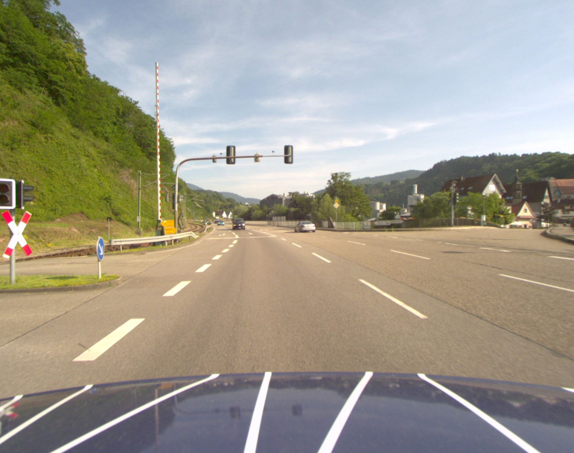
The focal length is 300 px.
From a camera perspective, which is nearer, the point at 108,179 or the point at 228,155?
the point at 228,155

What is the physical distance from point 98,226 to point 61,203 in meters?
4.15

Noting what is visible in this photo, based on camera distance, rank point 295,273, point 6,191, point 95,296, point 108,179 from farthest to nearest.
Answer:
point 108,179 > point 6,191 > point 295,273 > point 95,296

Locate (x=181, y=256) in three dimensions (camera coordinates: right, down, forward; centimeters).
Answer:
(-534, 150, 1464)

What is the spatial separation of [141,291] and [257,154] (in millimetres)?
15257

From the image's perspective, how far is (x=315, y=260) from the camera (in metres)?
11.7

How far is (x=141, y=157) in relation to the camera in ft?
191

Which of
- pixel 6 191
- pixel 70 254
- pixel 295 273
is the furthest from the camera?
pixel 6 191

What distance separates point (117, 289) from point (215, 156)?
48.7 ft

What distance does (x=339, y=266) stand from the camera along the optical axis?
10.2 metres

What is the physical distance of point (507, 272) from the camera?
856cm

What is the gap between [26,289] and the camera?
284 inches

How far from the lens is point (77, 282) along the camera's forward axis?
25.6ft

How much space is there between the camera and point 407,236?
896 inches

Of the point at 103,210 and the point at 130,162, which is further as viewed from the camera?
the point at 130,162

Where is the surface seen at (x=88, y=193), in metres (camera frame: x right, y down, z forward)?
(-22.92, -3.74, 32.77)

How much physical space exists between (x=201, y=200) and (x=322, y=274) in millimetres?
59582

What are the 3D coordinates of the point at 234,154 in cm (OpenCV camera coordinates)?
(-384, -509, 2096)

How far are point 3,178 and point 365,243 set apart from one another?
1148 inches

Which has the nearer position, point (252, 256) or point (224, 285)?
point (224, 285)

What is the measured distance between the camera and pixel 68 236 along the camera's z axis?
23.6 metres

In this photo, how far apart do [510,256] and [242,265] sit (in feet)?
32.6

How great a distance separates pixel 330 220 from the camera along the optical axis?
1578 inches
